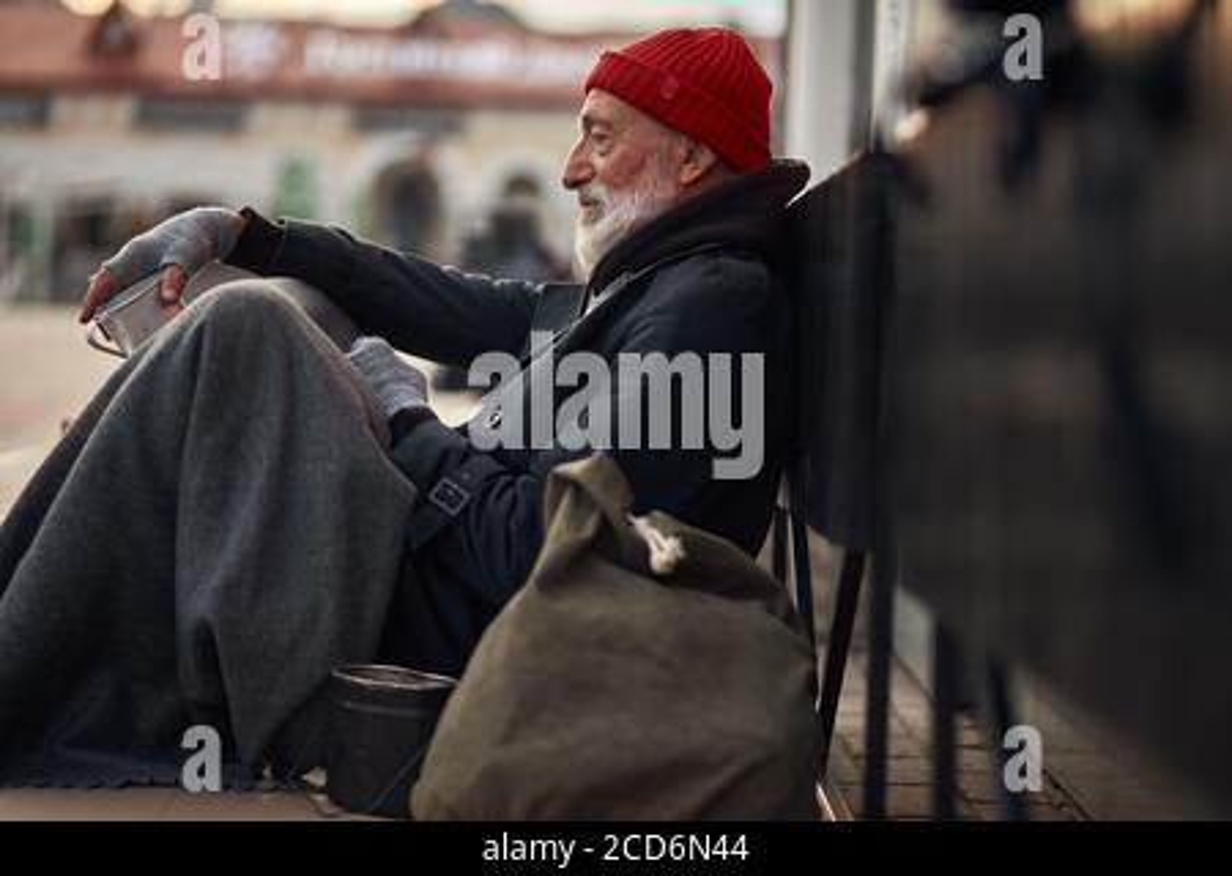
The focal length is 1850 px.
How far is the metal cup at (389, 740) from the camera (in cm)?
225.4
